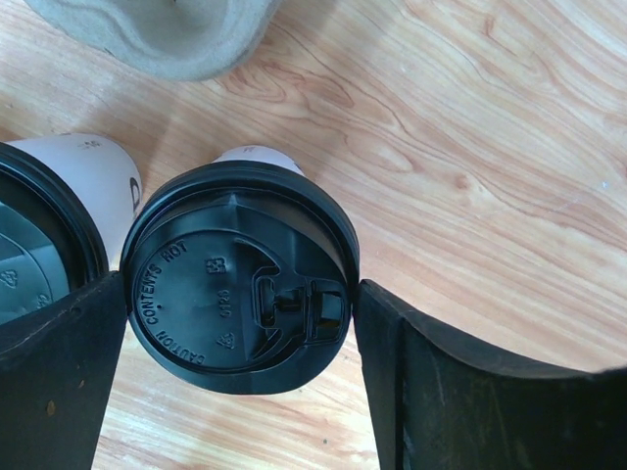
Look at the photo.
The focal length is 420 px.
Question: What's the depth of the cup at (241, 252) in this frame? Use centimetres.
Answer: About 13.0 centimetres

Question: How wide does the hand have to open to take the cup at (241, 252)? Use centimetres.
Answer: About 8.2 centimetres

